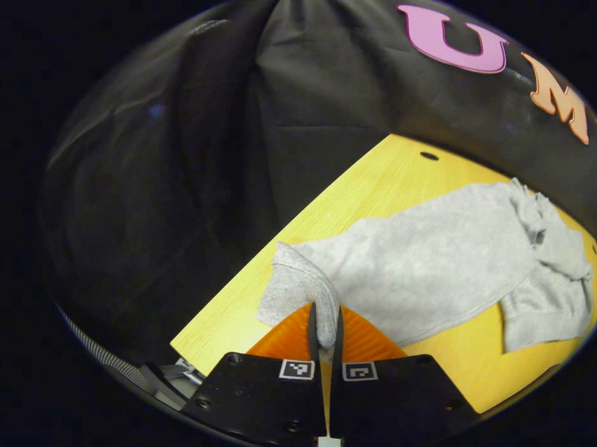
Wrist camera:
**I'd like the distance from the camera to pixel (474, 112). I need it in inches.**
11.2 in or so.

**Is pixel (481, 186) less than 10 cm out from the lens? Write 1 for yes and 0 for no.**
0

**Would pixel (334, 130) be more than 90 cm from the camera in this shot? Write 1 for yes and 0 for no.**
0

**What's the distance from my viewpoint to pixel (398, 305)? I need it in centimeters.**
Depth: 14.4 cm.

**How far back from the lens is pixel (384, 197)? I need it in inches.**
It's 10.3 in away.

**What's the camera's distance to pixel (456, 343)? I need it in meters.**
Looks like 0.101 m.

